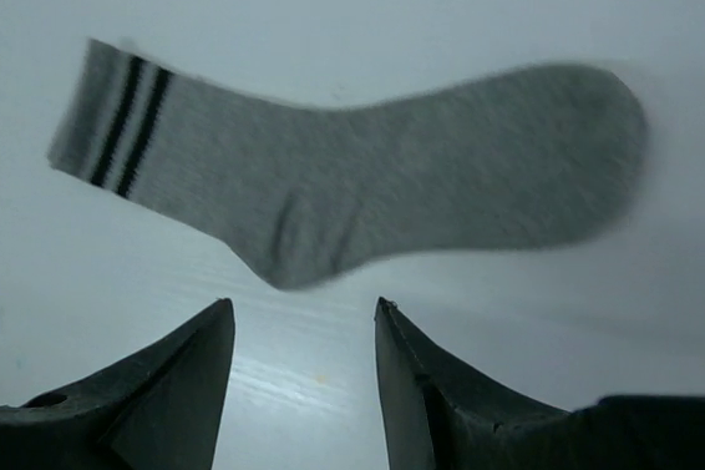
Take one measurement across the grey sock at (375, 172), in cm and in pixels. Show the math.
True size ~ 32.4 cm
Endpoints: (49, 156), (632, 186)
Size in pixels = sqrt((632 - 49)**2 + (186 - 156)**2) = 584 px
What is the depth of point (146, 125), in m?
0.282
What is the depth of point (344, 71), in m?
0.254
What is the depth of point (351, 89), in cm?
25.3
